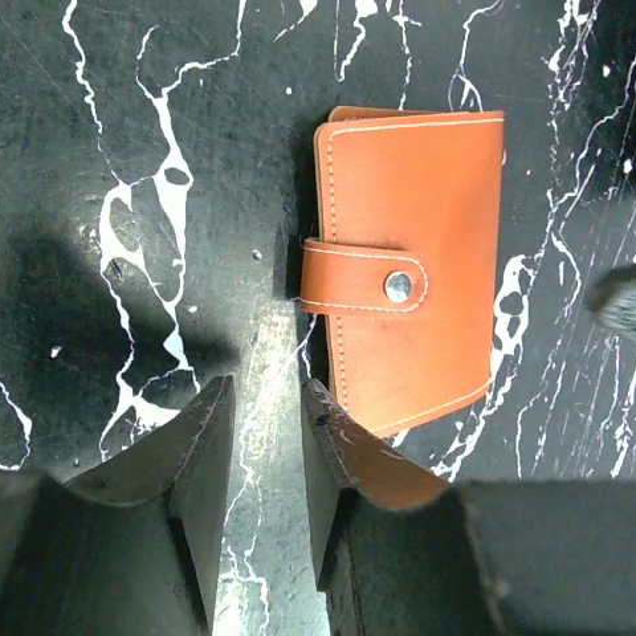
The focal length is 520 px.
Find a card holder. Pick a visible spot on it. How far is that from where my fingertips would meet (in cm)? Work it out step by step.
Where the fingertips would meet: at (265, 390), depth: about 14.9 cm
Card holder: at (398, 268), depth: about 15.9 cm
Forward = object depth - fingertip depth = 15.9 - 14.9 = 1.0 cm
Right of the fingertips: about 4.1 cm
Down from the fingertips: about -3.6 cm
Straight-line distance = sqrt(forward^2 + right^2 + down^2) = sqrt(1.0^2 + 4.1^2 + (-3.6)^2) = 5.5 cm
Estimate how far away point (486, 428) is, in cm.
23.5
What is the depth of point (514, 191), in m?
0.210
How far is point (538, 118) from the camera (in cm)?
20.9
